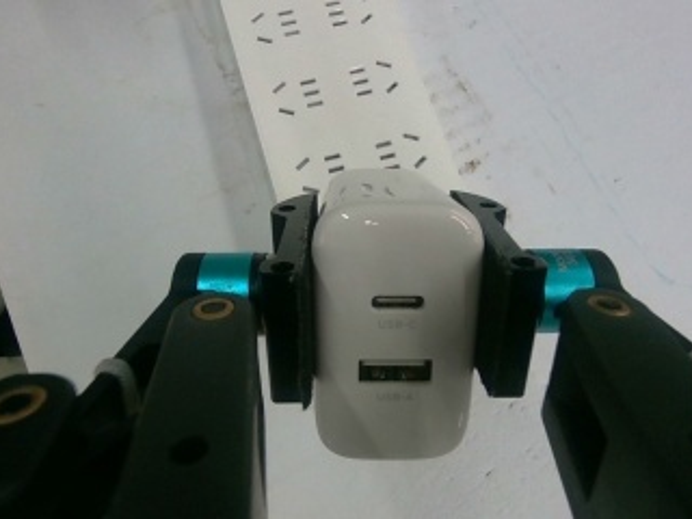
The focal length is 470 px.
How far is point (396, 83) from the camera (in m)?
0.233
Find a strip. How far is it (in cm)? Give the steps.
Pixel: (331, 74)
Edge pixels: (255, 118), (415, 72)
Size in pixels = sqrt((415 - 255)^2 + (118 - 72)^2) = 166 px
Actual size: about 8.3 cm
Distance = focal length * actual size / size in pixels = 470 * 8.3 / 166 = 23.5 cm
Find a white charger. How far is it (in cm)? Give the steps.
Pixel: (396, 325)
Edge pixels: (316, 314), (476, 314)
Size in pixels = 476 - 316 = 160 px
Actual size: about 3.3 cm
Distance = focal length * actual size / size in pixels = 470 * 3.3 / 160 = 9.7 cm
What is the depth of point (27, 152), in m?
0.241
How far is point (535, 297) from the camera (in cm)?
8.4
